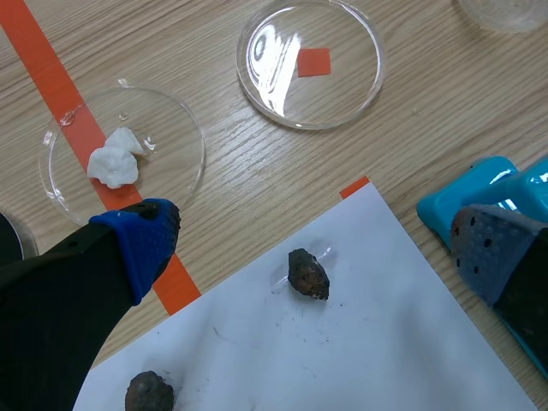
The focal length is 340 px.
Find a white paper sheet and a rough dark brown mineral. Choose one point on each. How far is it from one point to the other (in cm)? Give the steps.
White paper sheet: at (392, 344), depth ≈ 18.0 cm
Rough dark brown mineral: at (306, 277), depth ≈ 17.5 cm
Difference across the image ≈ 6.0 cm
Depth difference = 18.0 − 17.5 = 0.5 cm
Total distance = √(difference across the image² + depth difference²) = √(6.0² + 0.5²) = 6.0 cm
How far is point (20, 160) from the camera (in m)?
0.20
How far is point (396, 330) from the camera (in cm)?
18.2
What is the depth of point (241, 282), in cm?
18.5
